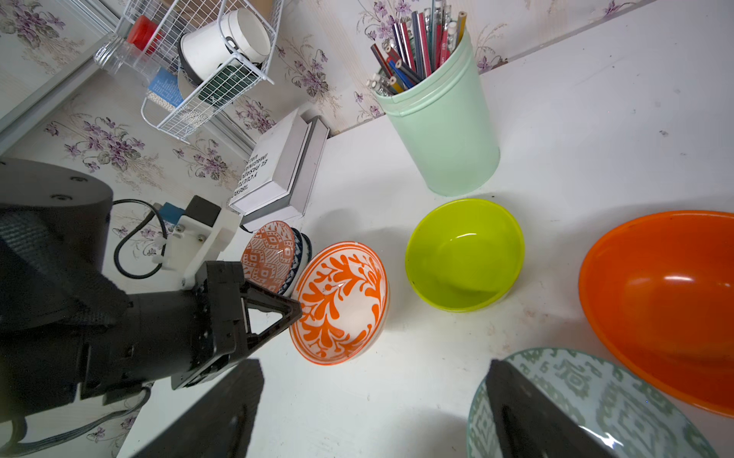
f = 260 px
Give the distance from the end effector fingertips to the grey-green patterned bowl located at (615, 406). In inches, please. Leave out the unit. 7.0
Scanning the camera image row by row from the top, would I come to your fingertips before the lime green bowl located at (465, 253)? nope
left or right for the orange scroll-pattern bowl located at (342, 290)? left
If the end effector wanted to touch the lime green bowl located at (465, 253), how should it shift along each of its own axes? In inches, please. 4.1 right, 2.5 down, 7.1 forward
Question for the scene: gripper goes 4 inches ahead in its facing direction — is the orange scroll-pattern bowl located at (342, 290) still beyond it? yep
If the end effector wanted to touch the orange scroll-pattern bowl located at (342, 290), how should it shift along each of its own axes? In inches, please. 1.3 left, 4.1 down, 6.8 forward
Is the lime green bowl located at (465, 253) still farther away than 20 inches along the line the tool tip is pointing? nope
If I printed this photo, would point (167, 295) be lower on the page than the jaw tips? nope
